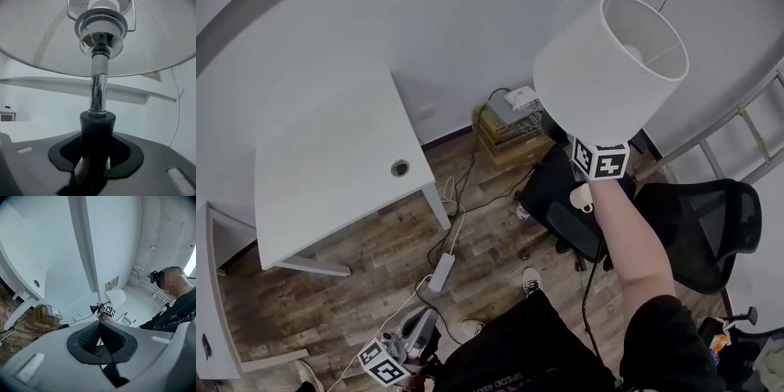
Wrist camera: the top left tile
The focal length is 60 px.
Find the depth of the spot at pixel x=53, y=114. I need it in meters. 0.763 metres
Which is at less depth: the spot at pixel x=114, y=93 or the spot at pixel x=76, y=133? the spot at pixel x=76, y=133
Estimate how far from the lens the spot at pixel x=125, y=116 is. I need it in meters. 0.759 metres
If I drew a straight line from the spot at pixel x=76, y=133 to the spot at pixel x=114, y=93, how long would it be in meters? 0.771 metres
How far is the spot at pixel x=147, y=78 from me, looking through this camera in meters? 0.717 metres
